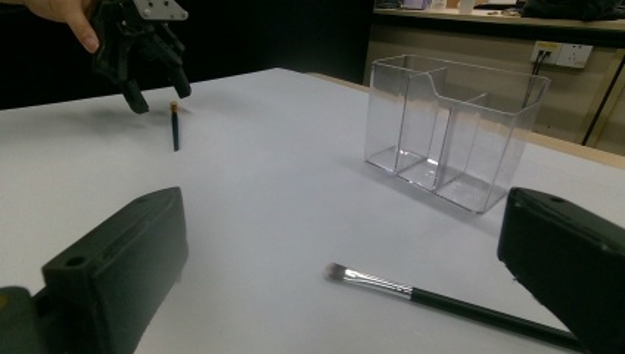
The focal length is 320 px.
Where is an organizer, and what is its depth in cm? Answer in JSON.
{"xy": [454, 109], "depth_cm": 23.7}
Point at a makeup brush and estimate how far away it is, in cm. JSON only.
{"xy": [339, 273], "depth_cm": 19.9}
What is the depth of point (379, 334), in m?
0.165
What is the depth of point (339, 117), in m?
0.448
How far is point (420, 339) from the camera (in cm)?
16.2
